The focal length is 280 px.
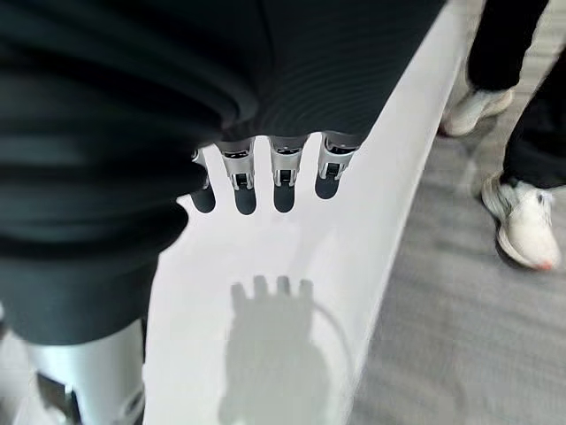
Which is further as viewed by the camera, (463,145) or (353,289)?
(463,145)

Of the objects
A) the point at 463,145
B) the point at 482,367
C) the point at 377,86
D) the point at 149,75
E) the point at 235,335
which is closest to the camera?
the point at 149,75

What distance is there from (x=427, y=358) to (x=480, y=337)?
0.115 meters

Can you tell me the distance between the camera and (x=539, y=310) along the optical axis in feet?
1.859

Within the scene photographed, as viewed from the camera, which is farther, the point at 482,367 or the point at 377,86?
the point at 482,367

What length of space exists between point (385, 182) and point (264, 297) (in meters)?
0.189

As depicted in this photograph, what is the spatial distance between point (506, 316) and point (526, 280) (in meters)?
0.098

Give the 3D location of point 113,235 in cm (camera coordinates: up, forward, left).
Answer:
(-0.2, 5.4, 3.0)

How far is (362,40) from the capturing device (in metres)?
0.056

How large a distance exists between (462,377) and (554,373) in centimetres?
16.3

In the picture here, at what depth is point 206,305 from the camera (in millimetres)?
279

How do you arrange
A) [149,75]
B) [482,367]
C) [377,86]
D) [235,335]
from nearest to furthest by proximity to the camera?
[149,75]
[377,86]
[235,335]
[482,367]

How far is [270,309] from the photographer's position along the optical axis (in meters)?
0.267

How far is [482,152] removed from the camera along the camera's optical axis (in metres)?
0.762

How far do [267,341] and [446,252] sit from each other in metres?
0.585

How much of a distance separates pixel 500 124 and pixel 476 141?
93mm

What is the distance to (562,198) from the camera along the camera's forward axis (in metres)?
0.657

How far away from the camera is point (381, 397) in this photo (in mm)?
556

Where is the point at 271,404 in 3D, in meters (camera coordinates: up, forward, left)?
(-0.152, 0.239, -0.002)

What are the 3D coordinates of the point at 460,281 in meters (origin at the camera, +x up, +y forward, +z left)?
(-0.123, 0.626, -0.426)

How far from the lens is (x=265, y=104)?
0.231 feet

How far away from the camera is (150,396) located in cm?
25.2
